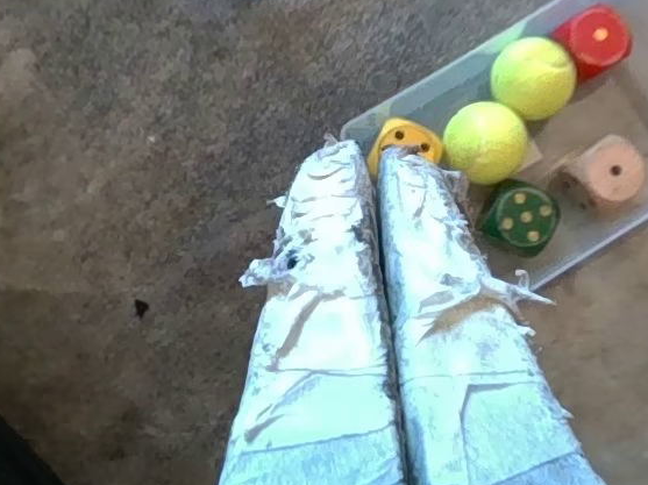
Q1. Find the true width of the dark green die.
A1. approximately 2.1 inches

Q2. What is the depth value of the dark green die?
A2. approximately 22.9 inches

